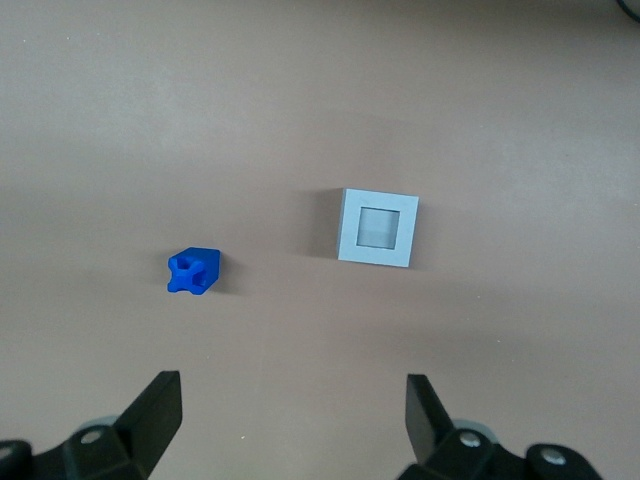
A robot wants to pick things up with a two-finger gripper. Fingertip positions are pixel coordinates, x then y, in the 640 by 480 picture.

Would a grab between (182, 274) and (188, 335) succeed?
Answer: No

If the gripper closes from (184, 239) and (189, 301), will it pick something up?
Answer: Yes

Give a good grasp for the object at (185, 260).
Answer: [[189, 301], [198, 243]]

